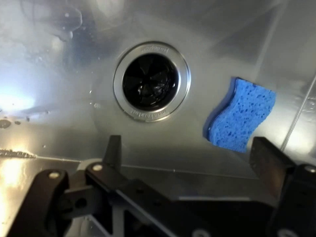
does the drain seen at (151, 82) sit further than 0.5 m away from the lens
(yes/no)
No
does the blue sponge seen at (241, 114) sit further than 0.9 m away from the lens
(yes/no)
No
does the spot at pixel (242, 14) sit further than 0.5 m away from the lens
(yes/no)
No
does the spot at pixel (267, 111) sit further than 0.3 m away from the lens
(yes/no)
Yes
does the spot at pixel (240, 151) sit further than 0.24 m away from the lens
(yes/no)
Yes
